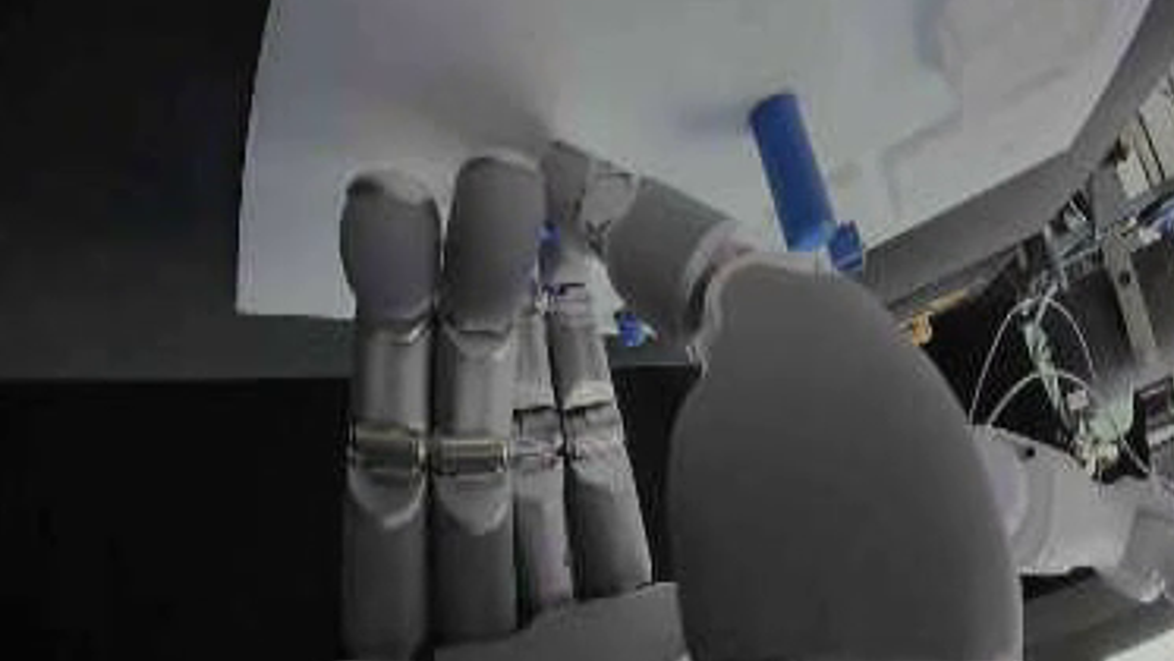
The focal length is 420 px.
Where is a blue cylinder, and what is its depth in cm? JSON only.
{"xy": [801, 196], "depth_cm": 11.3}
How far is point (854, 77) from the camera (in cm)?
13.1
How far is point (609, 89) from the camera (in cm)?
11.1
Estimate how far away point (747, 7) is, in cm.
9.7
